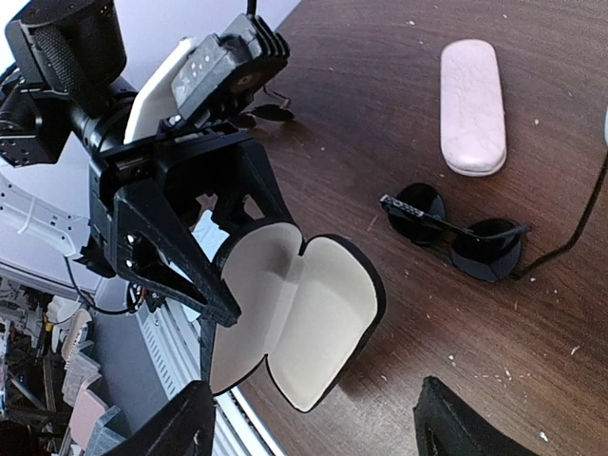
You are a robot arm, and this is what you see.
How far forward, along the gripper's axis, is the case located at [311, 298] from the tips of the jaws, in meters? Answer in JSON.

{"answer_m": 0.098}

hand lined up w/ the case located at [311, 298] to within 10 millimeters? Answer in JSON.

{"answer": false}

